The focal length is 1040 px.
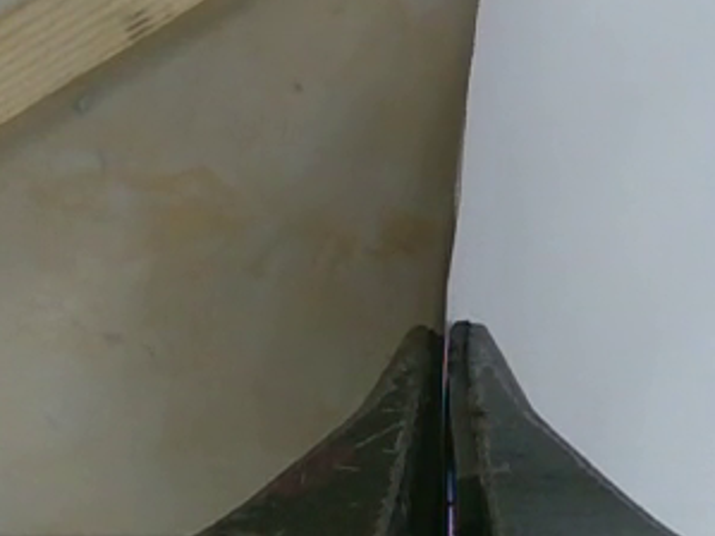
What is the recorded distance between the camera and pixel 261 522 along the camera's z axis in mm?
84

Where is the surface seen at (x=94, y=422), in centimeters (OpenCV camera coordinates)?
(-5.1, 3.0, 21.3)

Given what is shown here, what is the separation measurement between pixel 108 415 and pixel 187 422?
0.052 feet

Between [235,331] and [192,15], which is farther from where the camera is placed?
[235,331]

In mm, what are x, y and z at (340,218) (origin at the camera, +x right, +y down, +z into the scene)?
(-3, -11, 219)

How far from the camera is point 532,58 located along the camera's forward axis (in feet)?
0.717

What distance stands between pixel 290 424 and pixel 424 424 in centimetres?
12.6

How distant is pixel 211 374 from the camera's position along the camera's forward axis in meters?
0.219

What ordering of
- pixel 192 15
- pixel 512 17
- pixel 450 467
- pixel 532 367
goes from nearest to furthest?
pixel 450 467
pixel 192 15
pixel 512 17
pixel 532 367

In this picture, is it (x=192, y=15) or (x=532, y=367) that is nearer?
(x=192, y=15)

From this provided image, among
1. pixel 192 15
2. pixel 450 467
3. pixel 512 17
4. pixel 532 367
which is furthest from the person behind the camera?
pixel 532 367

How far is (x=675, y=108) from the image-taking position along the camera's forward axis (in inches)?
9.24

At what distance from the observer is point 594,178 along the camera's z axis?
232 millimetres

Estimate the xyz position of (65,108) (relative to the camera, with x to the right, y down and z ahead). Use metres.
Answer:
(-0.052, -0.029, 0.192)

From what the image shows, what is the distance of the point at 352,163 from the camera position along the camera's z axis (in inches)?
8.50

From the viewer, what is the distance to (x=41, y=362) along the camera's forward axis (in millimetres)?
205

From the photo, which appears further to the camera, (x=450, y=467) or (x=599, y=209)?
(x=599, y=209)

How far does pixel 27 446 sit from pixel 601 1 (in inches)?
5.86

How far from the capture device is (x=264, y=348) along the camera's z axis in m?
0.221

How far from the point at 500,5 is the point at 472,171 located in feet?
0.117

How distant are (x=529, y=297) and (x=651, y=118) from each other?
50 millimetres

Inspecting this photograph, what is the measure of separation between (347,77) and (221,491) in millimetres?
92

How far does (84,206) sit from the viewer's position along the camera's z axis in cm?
19.9
